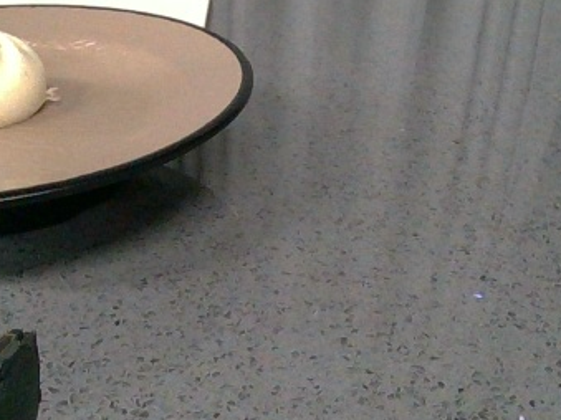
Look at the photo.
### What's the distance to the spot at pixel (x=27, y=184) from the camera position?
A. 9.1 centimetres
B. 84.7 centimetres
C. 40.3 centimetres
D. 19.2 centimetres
D

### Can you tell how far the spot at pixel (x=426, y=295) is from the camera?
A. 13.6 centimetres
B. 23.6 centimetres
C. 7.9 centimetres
B

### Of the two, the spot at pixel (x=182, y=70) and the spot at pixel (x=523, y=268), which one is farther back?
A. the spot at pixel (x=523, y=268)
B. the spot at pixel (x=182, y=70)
B

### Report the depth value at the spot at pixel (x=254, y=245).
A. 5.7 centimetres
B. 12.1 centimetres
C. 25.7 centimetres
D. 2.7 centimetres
C

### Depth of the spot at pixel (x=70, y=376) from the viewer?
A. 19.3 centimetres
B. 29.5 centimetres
A

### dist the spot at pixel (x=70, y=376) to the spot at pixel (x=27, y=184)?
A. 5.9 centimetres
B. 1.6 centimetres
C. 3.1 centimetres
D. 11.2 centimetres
A

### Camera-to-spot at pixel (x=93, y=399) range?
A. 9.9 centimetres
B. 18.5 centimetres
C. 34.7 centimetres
B

